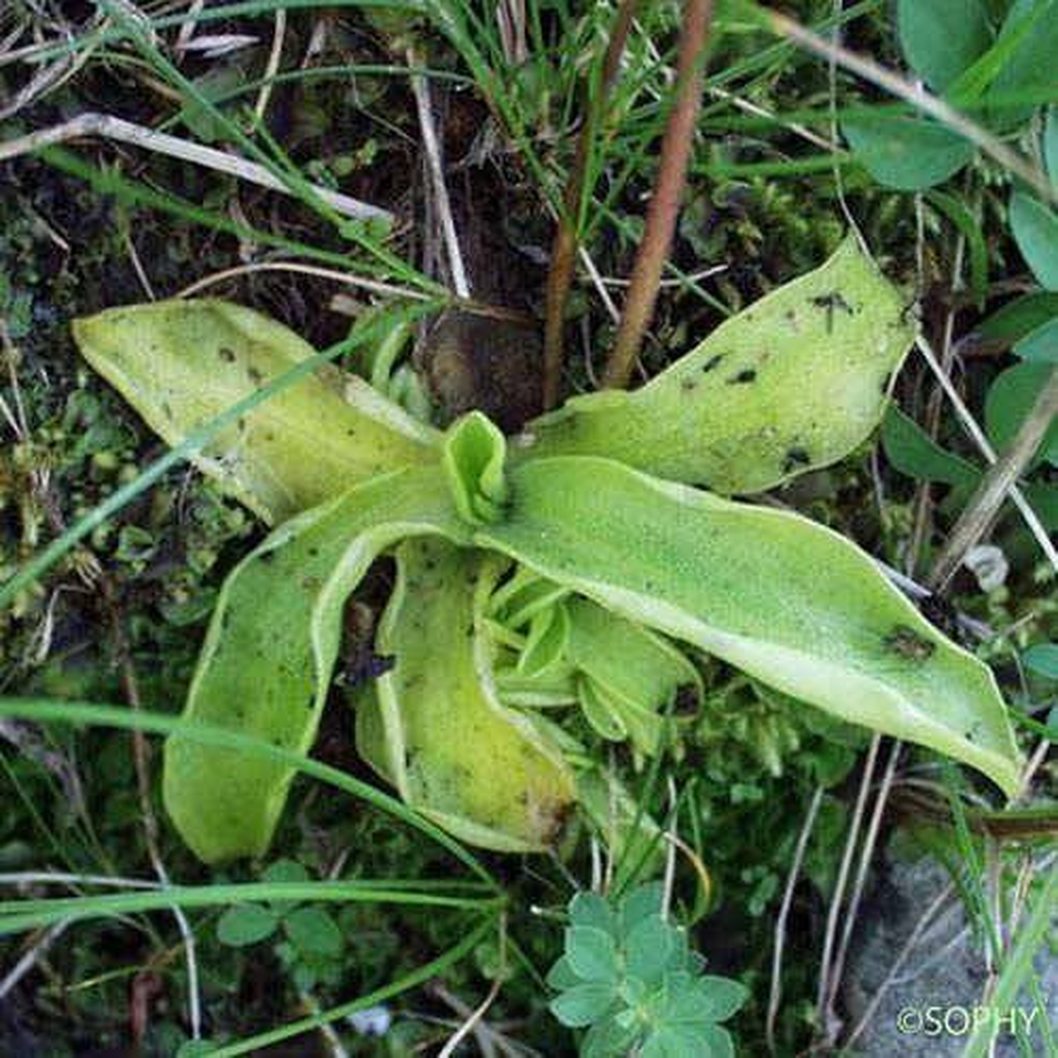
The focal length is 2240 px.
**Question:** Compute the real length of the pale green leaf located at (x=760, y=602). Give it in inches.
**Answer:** 2.0 in

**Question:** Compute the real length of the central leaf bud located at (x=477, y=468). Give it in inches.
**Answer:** 0.4 in

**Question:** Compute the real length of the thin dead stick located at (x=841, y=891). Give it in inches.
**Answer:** 1.2 in

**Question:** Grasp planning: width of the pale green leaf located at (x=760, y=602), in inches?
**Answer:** 0.6 in

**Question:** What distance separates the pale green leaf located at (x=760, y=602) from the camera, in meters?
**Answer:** 0.207 m

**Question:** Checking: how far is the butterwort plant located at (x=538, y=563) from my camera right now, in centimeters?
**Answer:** 20.9 cm

